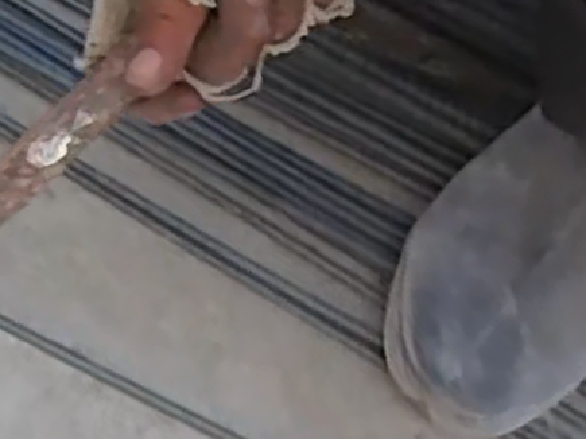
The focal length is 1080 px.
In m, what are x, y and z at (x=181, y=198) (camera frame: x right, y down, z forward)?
(-0.060, -0.011, 0.581)

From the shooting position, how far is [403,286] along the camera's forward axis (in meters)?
0.554

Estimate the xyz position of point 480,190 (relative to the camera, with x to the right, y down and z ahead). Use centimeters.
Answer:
(9.2, -1.6, 57.5)

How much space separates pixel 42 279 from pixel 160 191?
8.0 cm

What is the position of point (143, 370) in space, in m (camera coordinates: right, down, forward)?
(-0.076, 0.076, 0.547)

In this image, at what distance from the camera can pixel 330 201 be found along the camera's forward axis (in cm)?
59.5

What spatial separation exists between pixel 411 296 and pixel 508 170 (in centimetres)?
8.3

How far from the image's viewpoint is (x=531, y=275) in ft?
1.770

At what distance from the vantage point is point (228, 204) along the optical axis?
584 millimetres

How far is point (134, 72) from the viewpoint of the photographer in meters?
0.391

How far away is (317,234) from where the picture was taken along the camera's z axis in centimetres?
58.8

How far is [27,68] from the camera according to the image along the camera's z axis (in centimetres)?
59.8

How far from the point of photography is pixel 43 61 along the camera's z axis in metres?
0.598

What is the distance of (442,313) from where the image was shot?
54.4 cm

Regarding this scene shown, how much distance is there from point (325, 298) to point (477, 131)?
0.414 feet

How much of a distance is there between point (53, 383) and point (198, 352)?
0.075 metres

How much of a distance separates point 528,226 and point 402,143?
0.310 feet
